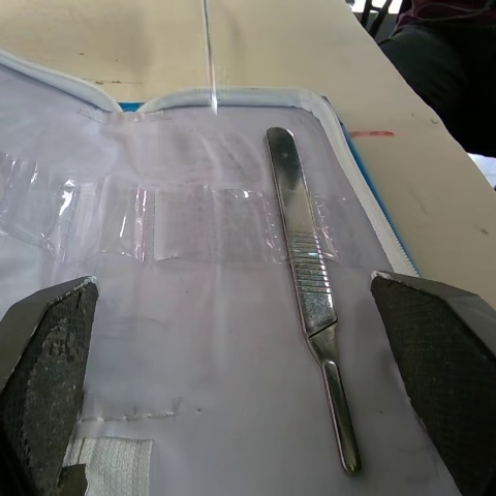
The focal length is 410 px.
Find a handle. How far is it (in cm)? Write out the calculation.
Location: (346, 441)
Edge pixels: (327, 359), (353, 473)
Apparent size = √((353 - 327)² + (473 - 359)²) = 117 px
Actual size ≈ 2.3 cm
Distance = focal length × actual size / apparent size = 410 × 2.3 / 117 = 8.1 cm
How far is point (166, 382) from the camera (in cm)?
8.8
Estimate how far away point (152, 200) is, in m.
0.121
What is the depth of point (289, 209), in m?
0.120
